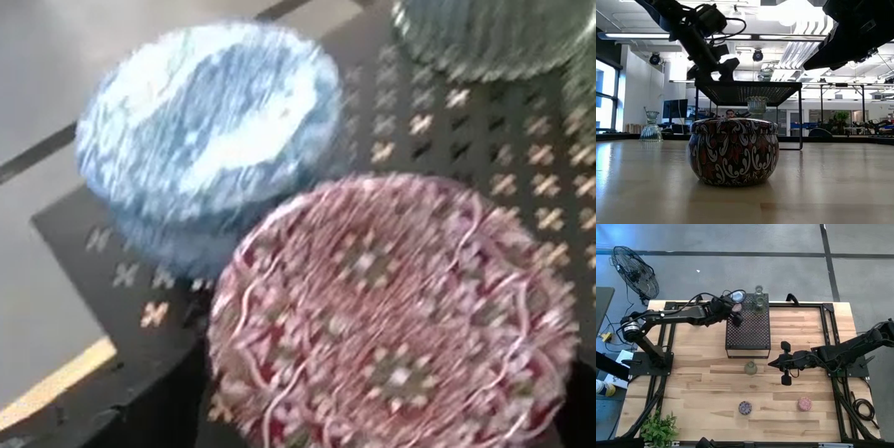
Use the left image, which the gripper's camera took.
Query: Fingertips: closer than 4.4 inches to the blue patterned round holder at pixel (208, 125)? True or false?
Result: true
